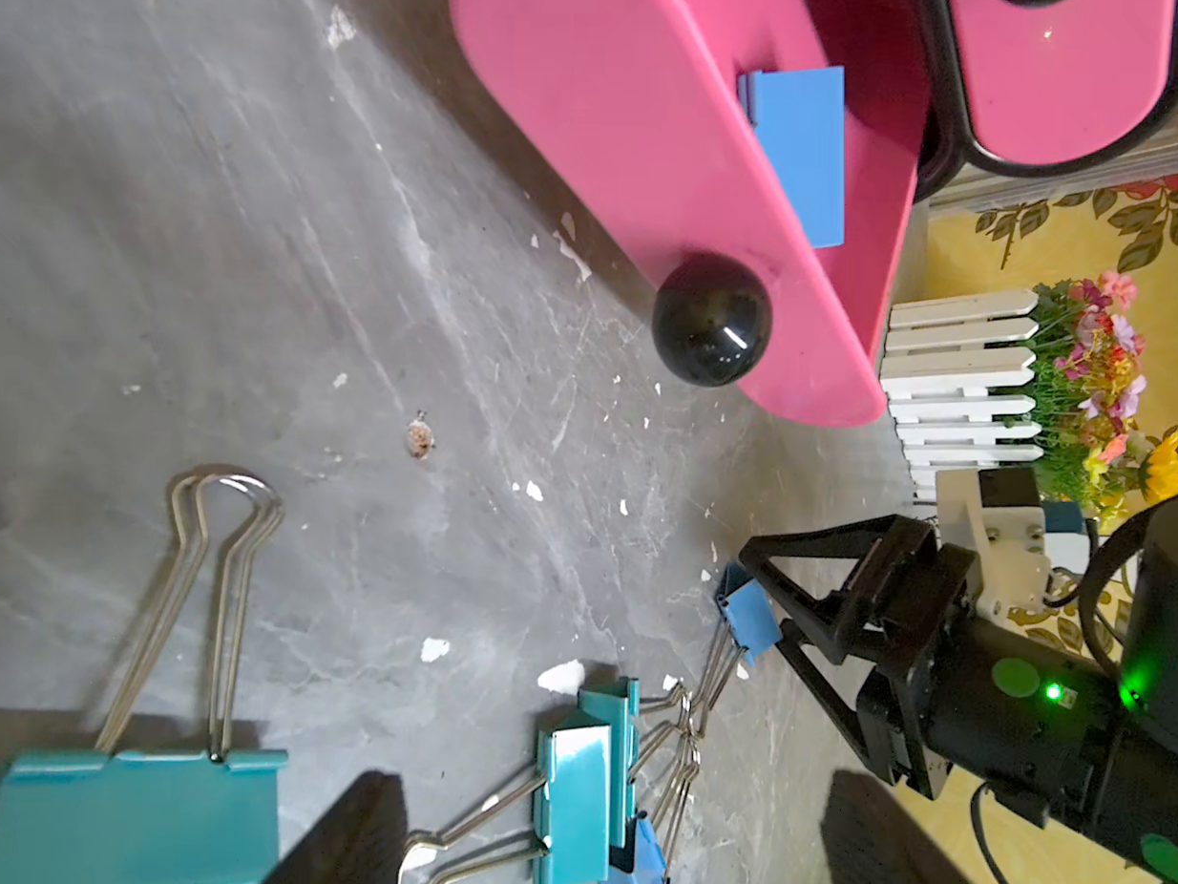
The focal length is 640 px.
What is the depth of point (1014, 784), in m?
0.240
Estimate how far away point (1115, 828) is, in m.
0.216
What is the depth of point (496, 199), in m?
0.213
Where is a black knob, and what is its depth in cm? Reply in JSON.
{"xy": [711, 314], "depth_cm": 14.9}
